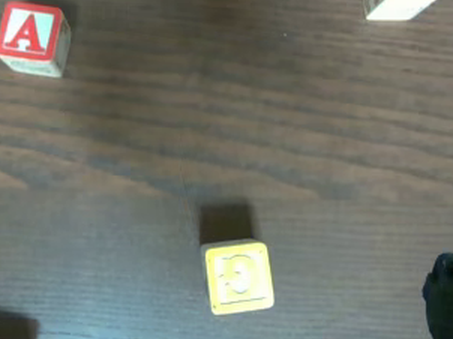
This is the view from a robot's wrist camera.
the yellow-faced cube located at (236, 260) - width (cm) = 3
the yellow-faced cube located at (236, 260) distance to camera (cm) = 23
